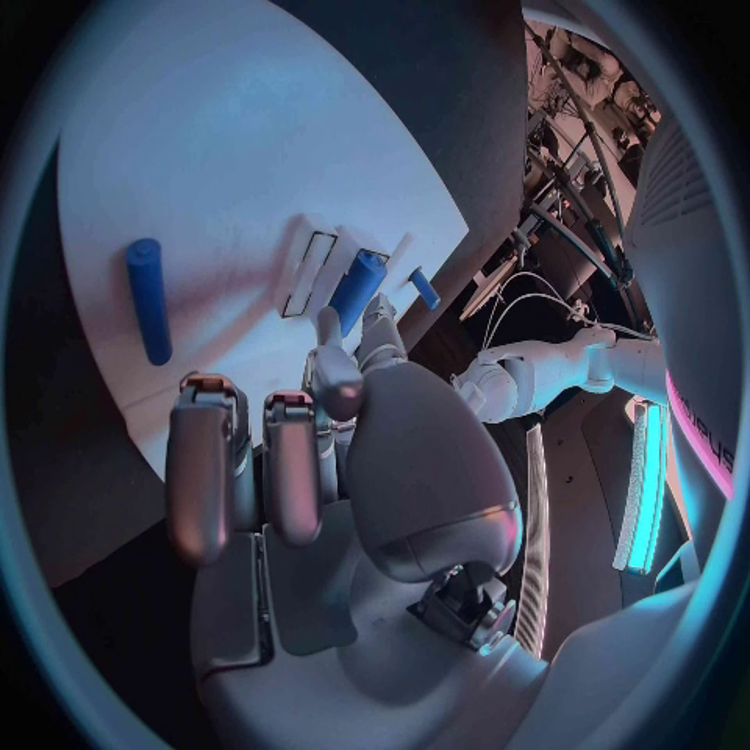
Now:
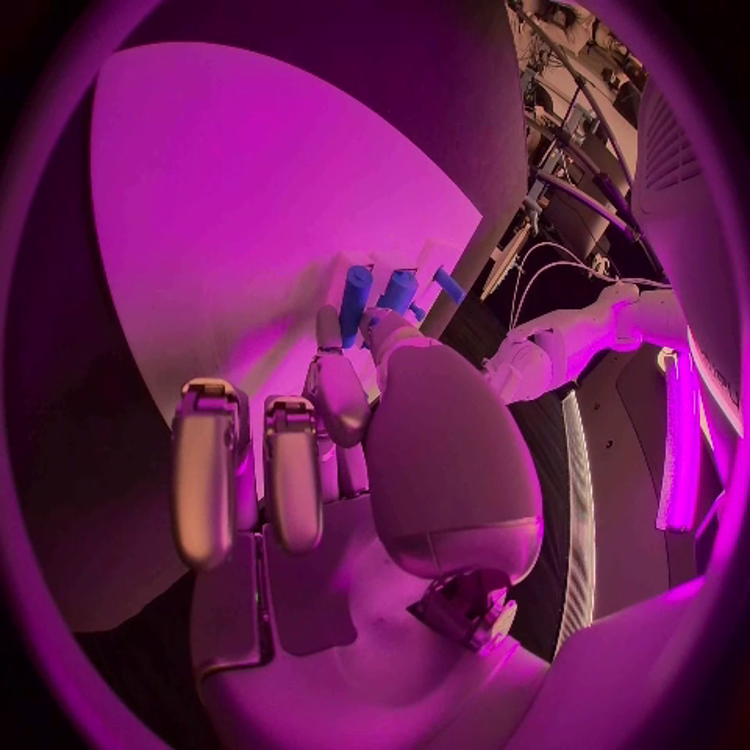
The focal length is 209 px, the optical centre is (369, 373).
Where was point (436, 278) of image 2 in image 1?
[413, 279]
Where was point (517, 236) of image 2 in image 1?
[503, 267]
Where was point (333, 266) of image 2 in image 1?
[294, 228]
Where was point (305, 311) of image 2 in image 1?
[266, 276]
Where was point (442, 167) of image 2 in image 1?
[432, 162]
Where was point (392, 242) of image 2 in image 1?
[368, 225]
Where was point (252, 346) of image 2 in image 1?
[199, 297]
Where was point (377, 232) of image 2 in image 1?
[351, 207]
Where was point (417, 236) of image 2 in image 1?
[397, 227]
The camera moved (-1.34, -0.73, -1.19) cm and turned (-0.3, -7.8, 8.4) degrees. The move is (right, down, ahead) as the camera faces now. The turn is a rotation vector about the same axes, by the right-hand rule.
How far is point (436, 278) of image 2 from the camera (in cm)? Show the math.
Match in image 1: (413, 279)
Lens distortion: too large to triangulate
Estimated depth ≈ 25.2 cm
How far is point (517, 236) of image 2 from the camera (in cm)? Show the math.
Match in image 1: (503, 267)
Lens distortion: too large to triangulate
Estimated depth ≈ 113.9 cm
